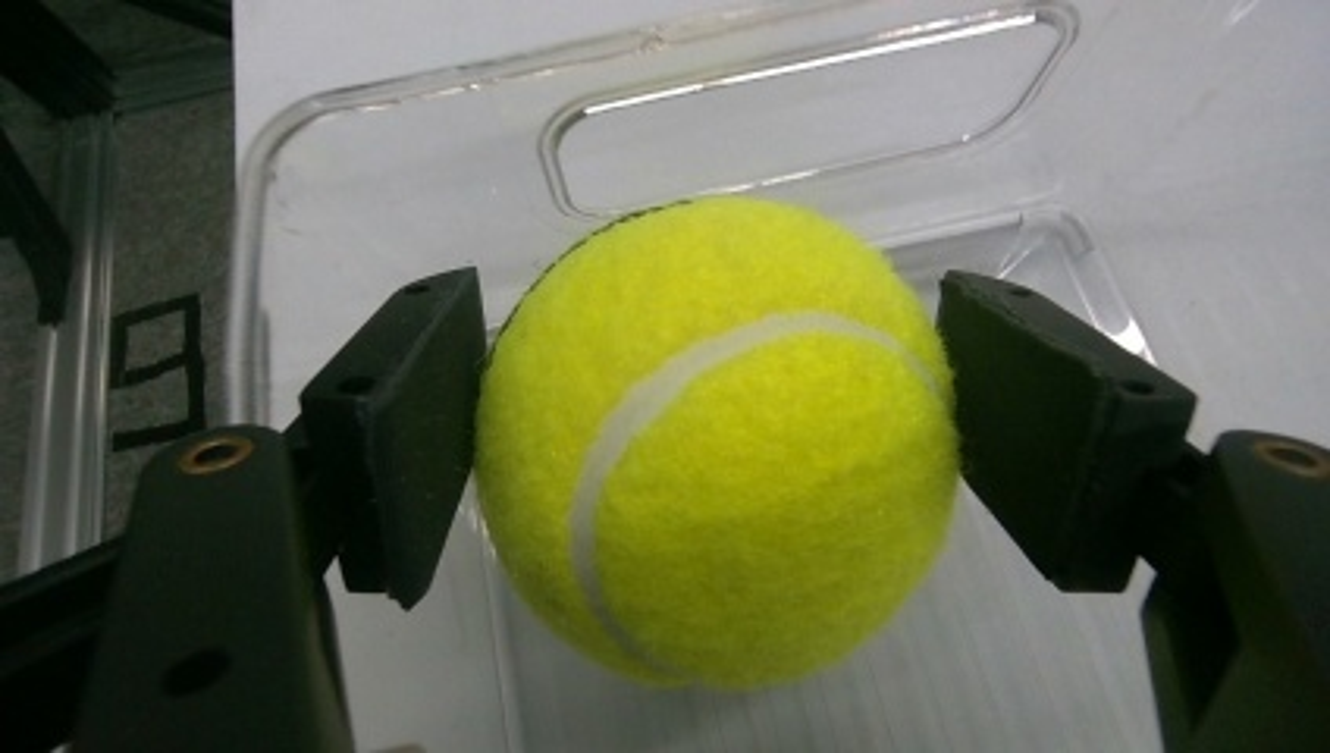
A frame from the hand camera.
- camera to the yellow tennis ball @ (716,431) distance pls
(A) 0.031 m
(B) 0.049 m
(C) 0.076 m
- C
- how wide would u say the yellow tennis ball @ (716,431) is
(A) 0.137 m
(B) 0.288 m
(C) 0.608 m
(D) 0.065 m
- D
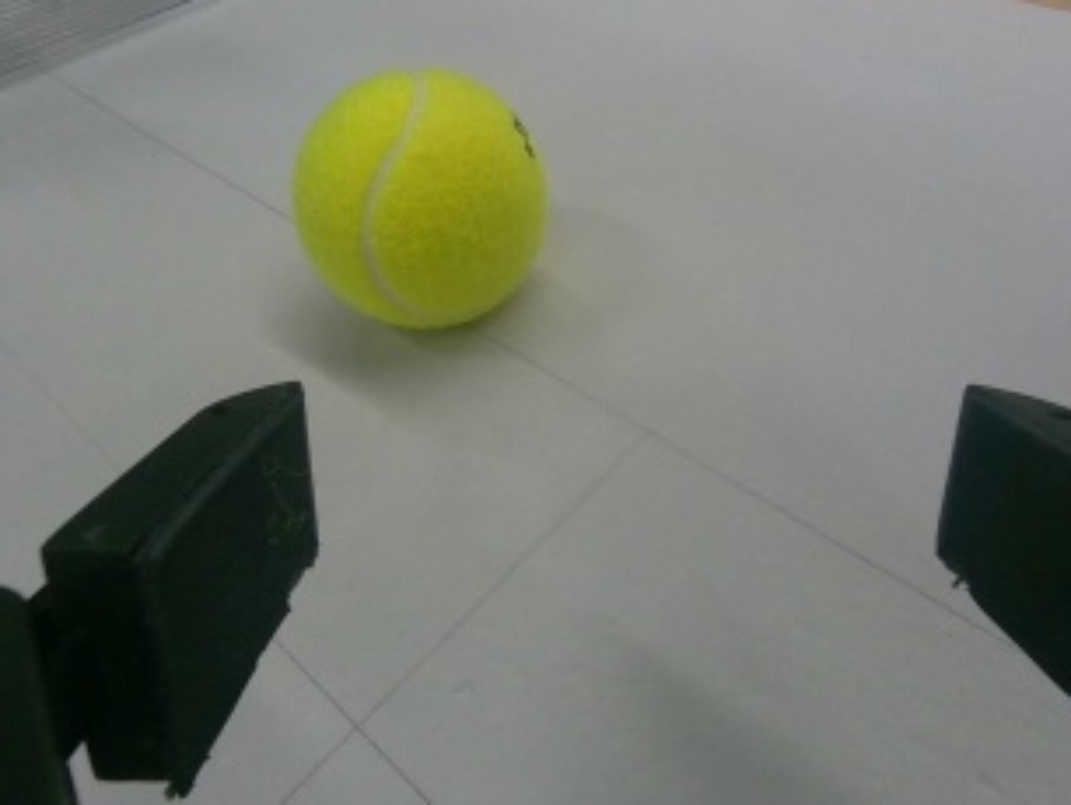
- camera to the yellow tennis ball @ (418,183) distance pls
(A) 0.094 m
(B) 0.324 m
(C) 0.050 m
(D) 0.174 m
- D
